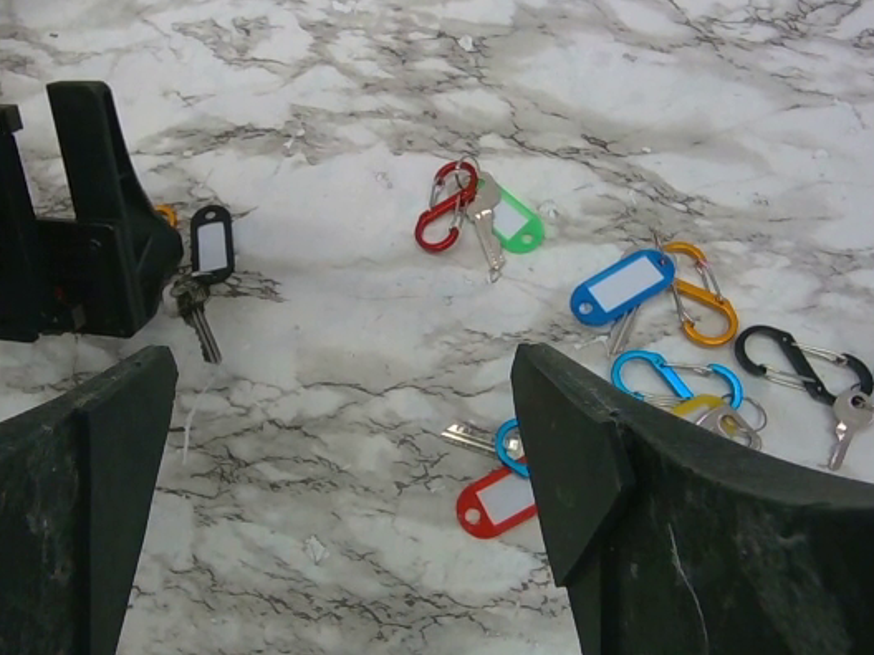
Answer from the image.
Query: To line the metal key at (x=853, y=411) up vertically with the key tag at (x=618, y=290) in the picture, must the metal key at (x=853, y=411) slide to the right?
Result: no
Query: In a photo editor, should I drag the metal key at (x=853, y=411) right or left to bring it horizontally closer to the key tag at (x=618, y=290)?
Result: left
